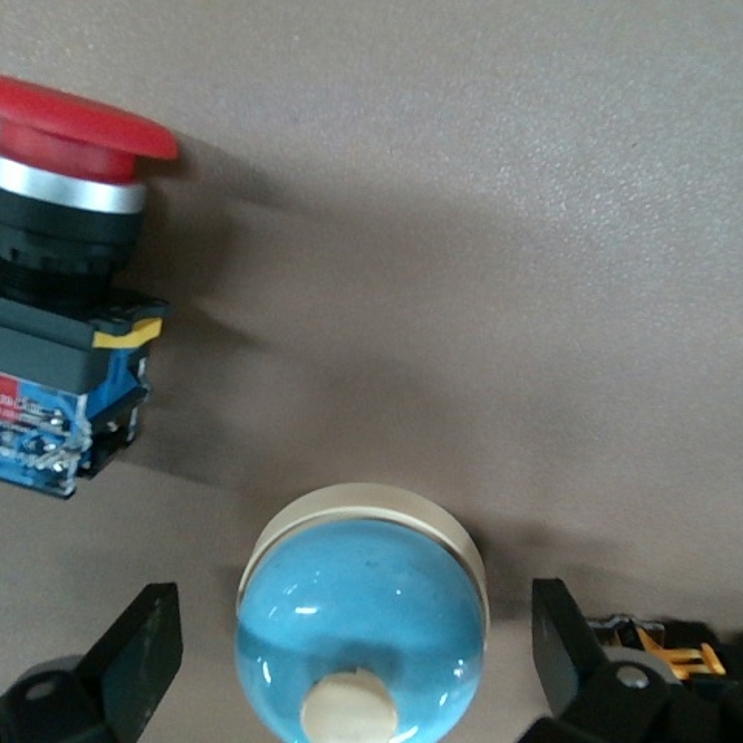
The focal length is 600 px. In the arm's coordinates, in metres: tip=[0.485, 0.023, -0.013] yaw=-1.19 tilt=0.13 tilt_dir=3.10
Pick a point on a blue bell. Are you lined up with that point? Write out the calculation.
Blue bell: at (361, 619)
Spot straight below the gripper: (355, 592)
Error right in the picture: about 0.006 m
Error up in the picture: about 0.017 m (measured in the arm's xy plane; from this camera angle, the point appears below the landing spot)
Picture right, in the arm's axes = (cos(yaw), sin(yaw)) = (cos(-1.19), sin(-1.19)) = (0.372, -0.928)
Picture up, in the arm's axes = (-sin(yaw), cos(yaw)) = (0.928, 0.372)
Move = error right * picture right + error up * picture up = 0.006 * (0.372, -0.928) + 0.017 * (0.928, 0.372) = (0.018, 0.001) m
Target = tip + move = (0.485, 0.023) + (0.018, 0.001) = (0.503, 0.024) m
Distance to move = sqrt(0.018^2 + 0.001^2) = 0.018 m
Lined up (within 0.02 m)? 0.018 < 0.02, so yes
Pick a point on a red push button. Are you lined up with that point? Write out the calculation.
Red push button: at (44, 294)
Spot straight below the gripper: (355, 592)
Error right in the picture: about -0.055 m
Error up in the picture: about 0.085 m
Picture right, in the arm's axes = (cos(yaw), sin(yaw)) = (cos(-1.19), sin(-1.19)) = (0.372, -0.928)
Picture up, in the arm's axes = (-sin(yaw), cos(yaw)) = (0.928, 0.372)
Move = error right * picture right + error up * picture up = -0.055 * (0.372, -0.928) + 0.085 * (0.928, 0.372) = (0.058, 0.083) m
Target = tip + move = (0.485, 0.023) + (0.058, 0.083) = (0.543, 0.106) m
Distance to move = sqrt(0.058^2 + 0.083^2) = 0.101 m
Lined up (within 0.02 m)? 0.101 >= 0.02, so no
